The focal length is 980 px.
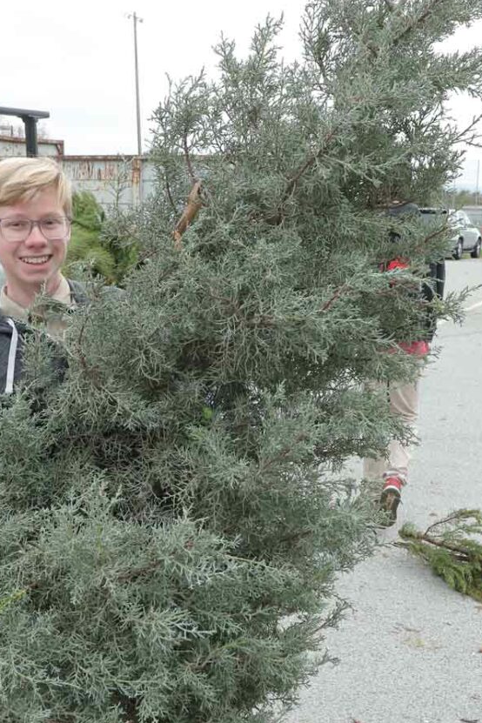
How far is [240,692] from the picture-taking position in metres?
2.23

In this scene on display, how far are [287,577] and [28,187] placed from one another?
1.13m

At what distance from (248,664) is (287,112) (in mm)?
1237

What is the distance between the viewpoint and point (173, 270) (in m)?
2.20

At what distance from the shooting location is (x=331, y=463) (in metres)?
2.27

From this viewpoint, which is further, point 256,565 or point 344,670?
point 344,670

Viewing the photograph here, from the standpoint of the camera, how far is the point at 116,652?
1.93 m

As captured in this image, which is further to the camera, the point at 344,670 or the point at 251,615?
the point at 344,670

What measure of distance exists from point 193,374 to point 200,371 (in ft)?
0.07

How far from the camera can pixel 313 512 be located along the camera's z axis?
2188 mm

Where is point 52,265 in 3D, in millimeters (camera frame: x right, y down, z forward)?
(-474, -240, 2468)

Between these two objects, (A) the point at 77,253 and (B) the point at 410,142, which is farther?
(A) the point at 77,253

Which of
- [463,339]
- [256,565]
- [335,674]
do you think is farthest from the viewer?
[463,339]

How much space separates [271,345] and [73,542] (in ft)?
1.91

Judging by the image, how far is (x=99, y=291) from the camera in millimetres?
2171

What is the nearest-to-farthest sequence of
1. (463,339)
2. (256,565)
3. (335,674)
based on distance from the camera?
(256,565) → (335,674) → (463,339)

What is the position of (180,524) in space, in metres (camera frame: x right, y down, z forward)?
(-0.12, 0.33, 1.95)

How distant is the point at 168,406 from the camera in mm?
2153

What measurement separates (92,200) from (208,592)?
4194 millimetres

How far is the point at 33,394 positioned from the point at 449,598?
330 centimetres

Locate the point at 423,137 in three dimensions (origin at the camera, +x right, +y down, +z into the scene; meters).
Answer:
(0.40, -0.50, 2.25)

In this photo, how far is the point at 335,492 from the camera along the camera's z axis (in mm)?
2266

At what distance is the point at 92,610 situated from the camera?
194 cm
